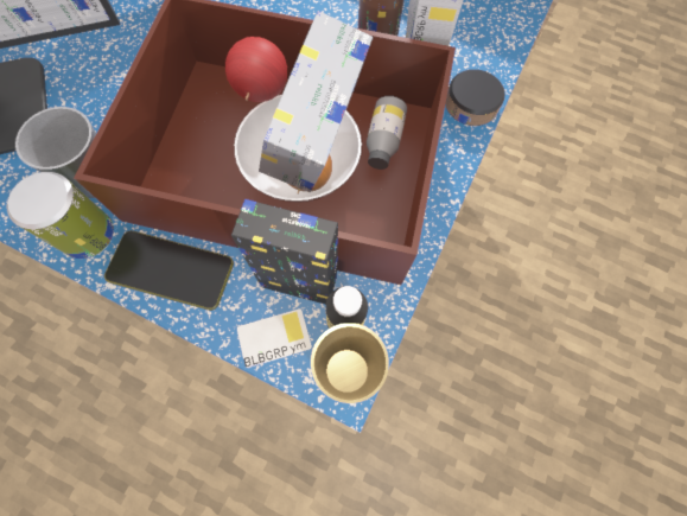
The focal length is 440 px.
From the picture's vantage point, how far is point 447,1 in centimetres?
53.6

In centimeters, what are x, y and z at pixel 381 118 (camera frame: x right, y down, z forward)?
(5.4, -19.9, 62.5)

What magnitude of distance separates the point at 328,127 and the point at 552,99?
4.761ft

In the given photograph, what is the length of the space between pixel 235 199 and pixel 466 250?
956 mm

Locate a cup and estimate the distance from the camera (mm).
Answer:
(349, 363), 553 mm

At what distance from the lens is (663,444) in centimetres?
122.8

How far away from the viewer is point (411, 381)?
1271 millimetres

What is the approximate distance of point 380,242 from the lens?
484 mm

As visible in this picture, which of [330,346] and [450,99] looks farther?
[450,99]

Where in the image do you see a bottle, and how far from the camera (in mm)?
[345, 307], 471 mm

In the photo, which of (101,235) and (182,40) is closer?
(101,235)

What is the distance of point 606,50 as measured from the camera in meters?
1.698

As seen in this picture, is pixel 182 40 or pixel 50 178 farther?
pixel 182 40

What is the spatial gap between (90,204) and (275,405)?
850mm

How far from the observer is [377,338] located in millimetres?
466

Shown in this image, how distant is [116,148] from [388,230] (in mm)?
370

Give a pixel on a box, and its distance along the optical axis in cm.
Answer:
(313,102), 47.8 cm

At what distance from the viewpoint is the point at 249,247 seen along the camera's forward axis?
1.429 feet

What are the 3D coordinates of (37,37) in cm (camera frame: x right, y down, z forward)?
(-40.8, -29.4, 58.2)

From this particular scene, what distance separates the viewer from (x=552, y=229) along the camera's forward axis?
1.440 m
